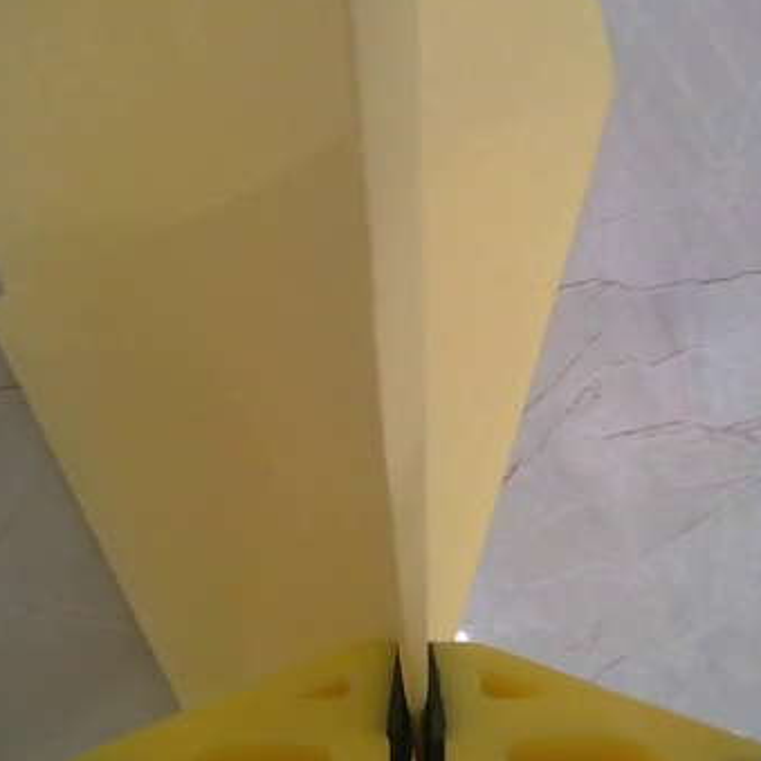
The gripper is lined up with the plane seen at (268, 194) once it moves 1.8cm left and 4.2cm up.
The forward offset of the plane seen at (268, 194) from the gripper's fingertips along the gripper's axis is 3.9cm.
